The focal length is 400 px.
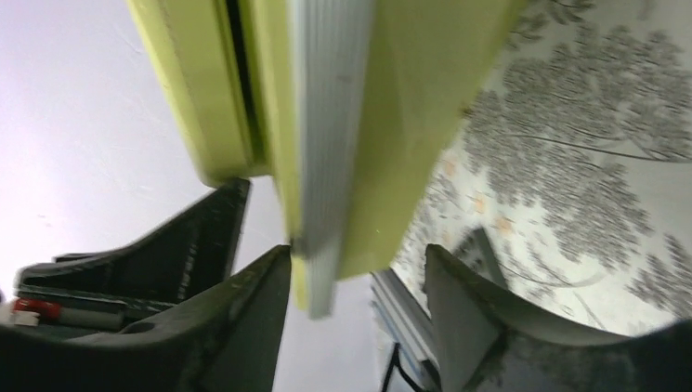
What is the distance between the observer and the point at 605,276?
17.4 centimetres

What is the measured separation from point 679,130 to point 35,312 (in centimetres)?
29.1

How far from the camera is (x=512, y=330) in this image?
2.72 inches

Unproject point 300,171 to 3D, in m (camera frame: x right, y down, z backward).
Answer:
(-0.012, -0.006, -0.106)

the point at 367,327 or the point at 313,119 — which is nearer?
the point at 313,119

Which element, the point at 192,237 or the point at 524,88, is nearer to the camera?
the point at 524,88

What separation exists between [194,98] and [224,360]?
0.140 meters

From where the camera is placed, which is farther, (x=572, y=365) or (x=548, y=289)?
(x=548, y=289)

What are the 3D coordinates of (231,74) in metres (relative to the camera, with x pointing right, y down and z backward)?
(-0.052, -0.055, -0.186)

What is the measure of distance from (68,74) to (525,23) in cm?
48.3

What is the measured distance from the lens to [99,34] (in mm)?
458

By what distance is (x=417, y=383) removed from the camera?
44.0 centimetres

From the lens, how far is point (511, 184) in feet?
0.764

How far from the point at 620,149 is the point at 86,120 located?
530 mm

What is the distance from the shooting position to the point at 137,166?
50.6 cm

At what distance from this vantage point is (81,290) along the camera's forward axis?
0.706ft

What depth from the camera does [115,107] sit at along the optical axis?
483mm

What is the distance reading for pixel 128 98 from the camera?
483 mm

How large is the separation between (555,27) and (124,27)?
0.458 meters

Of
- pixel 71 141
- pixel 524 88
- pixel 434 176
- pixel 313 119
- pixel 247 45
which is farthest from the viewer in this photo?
pixel 71 141

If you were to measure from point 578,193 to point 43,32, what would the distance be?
1.765 ft

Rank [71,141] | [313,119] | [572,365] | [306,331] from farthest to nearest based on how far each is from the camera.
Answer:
[306,331] → [71,141] → [313,119] → [572,365]

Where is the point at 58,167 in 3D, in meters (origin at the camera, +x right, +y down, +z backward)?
(-0.342, -0.034, -0.487)
